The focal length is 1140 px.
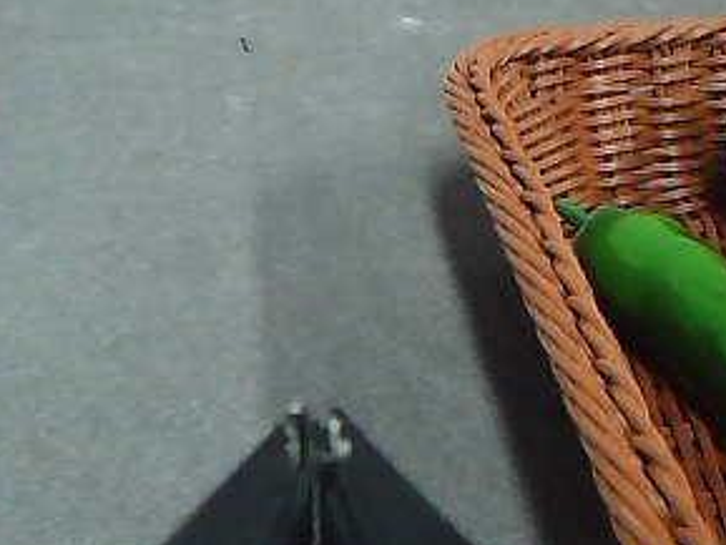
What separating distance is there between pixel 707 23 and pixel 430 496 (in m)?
0.182

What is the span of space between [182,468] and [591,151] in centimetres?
16.5

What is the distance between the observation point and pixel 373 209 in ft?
1.267

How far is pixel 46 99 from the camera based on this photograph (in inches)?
17.90

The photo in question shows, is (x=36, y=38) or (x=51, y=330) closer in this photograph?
(x=51, y=330)

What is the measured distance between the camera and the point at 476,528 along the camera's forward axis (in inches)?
10.76

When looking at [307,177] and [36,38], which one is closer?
[307,177]

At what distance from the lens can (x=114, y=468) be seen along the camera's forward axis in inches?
11.40

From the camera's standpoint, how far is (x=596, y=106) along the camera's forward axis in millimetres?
362

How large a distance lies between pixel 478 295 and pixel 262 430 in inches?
3.34

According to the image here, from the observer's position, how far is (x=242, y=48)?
491 mm

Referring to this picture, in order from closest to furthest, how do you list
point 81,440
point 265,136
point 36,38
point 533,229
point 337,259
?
point 533,229, point 81,440, point 337,259, point 265,136, point 36,38

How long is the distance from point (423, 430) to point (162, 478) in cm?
6.8

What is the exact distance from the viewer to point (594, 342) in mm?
240

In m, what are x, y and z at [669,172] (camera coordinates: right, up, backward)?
(0.098, 0.032, -0.369)

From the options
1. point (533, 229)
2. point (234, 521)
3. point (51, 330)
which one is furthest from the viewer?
point (51, 330)

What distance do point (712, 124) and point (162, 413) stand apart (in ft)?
0.643

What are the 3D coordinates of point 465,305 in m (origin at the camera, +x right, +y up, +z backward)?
(0.031, -0.010, -0.343)

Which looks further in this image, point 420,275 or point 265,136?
point 265,136

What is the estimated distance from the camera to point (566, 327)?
243mm

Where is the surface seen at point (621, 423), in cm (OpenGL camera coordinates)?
(4.9, -2.9, -22.2)

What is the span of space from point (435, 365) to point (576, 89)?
10.3 centimetres

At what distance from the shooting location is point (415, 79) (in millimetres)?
466
